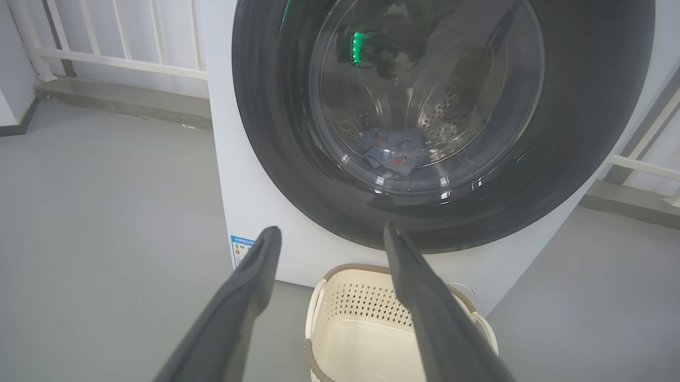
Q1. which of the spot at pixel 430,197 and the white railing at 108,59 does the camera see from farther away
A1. The white railing at 108,59.

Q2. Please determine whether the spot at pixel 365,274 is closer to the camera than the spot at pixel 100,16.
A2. Yes.

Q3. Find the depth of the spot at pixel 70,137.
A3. 1018 mm.

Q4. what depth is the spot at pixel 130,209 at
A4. 752 mm.

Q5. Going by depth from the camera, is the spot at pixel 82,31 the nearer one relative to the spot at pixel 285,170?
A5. No.

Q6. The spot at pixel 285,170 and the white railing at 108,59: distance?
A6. 1443 mm.

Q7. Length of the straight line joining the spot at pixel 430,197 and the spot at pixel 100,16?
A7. 1603 mm.

